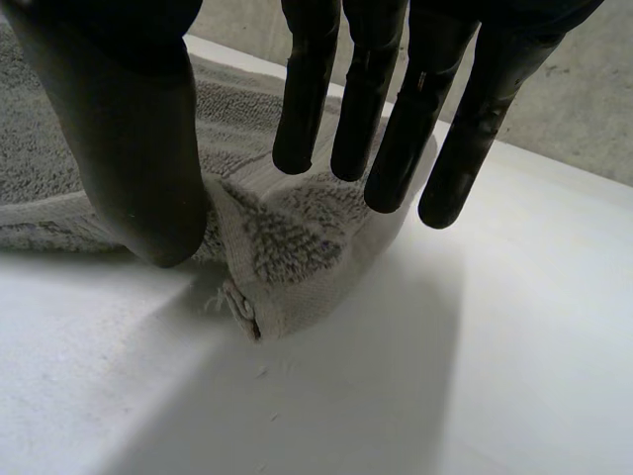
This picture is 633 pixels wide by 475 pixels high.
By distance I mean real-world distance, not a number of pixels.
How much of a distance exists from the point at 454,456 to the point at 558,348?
0.085 m

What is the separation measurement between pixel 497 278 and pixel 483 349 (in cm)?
6.0

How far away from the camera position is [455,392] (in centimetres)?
13.3

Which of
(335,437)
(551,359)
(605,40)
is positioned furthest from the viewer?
(605,40)

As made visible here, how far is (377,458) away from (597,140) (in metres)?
0.588

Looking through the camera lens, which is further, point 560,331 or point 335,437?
point 560,331

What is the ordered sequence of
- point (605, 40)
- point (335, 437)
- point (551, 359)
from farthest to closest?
point (605, 40) → point (551, 359) → point (335, 437)

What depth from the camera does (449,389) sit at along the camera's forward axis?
133 mm

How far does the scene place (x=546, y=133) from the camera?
1.776 ft

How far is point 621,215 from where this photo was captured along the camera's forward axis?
38.1cm

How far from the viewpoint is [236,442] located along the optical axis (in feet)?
0.333

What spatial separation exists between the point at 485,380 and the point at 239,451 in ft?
0.298

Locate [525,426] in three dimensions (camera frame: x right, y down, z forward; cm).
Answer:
(7.1, 6.4, 12.8)

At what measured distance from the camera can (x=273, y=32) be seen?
24.65 inches

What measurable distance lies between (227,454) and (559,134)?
23.70 inches

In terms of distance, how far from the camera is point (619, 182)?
53.2 cm

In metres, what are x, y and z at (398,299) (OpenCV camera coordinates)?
(0.037, 0.028, 0.168)

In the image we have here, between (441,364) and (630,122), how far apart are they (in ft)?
1.802

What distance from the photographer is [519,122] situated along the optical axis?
0.549m

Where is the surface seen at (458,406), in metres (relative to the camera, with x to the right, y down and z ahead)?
(0.048, 0.057, 0.128)

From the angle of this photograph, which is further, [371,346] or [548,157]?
[548,157]

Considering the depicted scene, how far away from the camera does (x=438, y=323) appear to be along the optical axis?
161 mm

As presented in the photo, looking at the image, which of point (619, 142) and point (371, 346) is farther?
point (619, 142)
